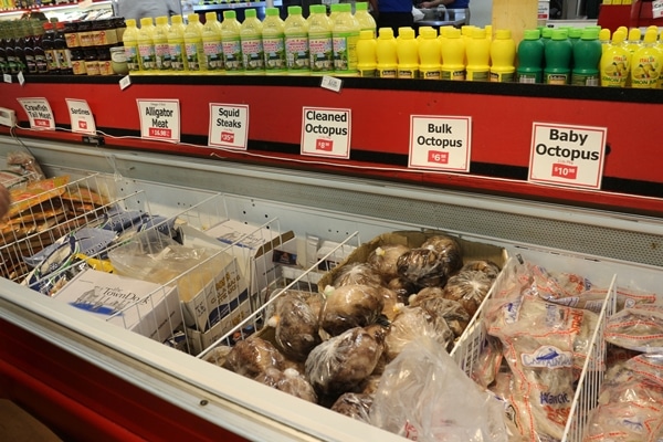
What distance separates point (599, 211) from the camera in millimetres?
1386

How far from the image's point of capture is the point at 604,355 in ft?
4.23

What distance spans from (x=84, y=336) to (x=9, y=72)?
84.9 inches

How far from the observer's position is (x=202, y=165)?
2174mm

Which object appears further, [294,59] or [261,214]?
[261,214]

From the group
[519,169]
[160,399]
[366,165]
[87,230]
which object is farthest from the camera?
[87,230]

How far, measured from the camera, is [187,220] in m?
2.34

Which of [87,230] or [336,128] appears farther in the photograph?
[87,230]

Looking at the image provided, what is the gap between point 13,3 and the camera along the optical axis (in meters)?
6.97

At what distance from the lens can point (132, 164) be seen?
8.10 feet

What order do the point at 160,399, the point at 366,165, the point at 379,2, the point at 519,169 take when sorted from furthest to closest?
1. the point at 379,2
2. the point at 366,165
3. the point at 519,169
4. the point at 160,399

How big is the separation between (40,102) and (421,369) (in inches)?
94.3

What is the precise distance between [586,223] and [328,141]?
813mm

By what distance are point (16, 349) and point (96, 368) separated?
44 centimetres

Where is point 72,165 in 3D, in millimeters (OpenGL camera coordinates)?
(-1305, 281, -2775)

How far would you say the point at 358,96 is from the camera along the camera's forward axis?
5.52 ft

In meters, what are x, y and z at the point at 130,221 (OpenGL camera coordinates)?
(-0.79, 0.00, -2.18)

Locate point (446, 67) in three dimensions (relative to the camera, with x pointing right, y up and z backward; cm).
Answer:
(32, 42, -153)

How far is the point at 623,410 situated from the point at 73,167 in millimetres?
2591

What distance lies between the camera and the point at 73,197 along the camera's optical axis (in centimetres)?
251

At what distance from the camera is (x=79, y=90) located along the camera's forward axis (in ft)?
8.18

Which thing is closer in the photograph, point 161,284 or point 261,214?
point 161,284

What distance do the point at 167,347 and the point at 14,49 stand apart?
231 cm
